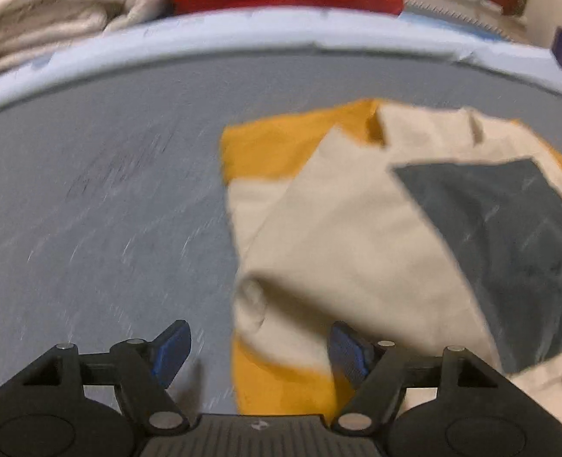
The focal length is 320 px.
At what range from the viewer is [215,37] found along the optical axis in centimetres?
52.0

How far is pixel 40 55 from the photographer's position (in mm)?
547

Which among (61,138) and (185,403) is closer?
(185,403)

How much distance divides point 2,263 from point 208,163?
0.252 meters

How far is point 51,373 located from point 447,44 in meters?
0.857

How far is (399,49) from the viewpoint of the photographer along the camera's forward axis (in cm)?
56.6

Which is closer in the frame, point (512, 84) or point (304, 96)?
point (304, 96)

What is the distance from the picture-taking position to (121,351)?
0.280ft

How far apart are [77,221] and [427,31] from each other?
832mm

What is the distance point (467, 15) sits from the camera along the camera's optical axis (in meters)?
1.006

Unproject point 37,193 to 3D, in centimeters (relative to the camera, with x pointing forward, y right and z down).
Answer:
(29.7, -28.7, -4.7)

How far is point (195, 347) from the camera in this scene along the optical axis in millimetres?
207

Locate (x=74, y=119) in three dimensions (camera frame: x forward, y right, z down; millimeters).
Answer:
(393, -311, -172)

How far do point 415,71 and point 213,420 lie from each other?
0.647m

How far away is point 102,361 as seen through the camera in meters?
0.079

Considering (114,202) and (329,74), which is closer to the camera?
(114,202)

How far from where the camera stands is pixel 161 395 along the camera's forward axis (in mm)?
65
